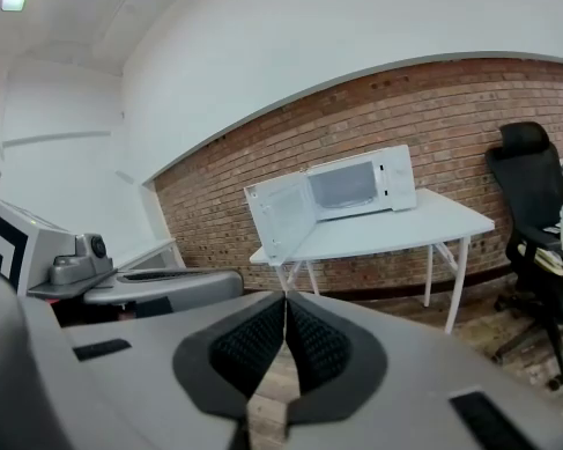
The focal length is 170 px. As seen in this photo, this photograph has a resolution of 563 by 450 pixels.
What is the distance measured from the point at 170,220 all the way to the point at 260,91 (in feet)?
6.002

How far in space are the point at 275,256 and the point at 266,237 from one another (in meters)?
0.064

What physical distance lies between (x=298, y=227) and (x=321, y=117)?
2.397 feet

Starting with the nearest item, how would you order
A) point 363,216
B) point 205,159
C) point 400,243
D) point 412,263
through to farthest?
point 400,243 → point 363,216 → point 412,263 → point 205,159

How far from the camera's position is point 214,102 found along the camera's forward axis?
3.355 feet

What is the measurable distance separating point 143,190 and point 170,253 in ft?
2.799

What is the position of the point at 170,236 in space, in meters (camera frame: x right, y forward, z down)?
(-1.459, 2.102, 0.177)

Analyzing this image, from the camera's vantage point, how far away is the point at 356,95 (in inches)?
31.39

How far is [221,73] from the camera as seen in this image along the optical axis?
91.9cm

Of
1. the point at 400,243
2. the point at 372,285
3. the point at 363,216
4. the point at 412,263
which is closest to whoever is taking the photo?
the point at 400,243

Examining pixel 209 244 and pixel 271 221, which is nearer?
pixel 271 221

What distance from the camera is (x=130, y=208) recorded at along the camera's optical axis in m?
1.711

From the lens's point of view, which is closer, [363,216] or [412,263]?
[363,216]

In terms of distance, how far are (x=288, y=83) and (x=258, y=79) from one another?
0.210m

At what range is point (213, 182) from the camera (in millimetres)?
1457

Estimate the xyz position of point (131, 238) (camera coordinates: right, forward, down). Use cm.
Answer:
(-177.2, 171.6, 20.6)

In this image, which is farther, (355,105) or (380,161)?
(355,105)

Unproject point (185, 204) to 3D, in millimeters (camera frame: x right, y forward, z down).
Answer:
(-1026, 1730, -207)

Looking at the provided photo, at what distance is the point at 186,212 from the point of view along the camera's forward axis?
5.798 ft

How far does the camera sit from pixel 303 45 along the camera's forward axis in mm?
679

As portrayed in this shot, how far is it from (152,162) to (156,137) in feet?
0.968

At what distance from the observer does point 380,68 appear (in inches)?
24.66

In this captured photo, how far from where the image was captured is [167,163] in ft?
4.735
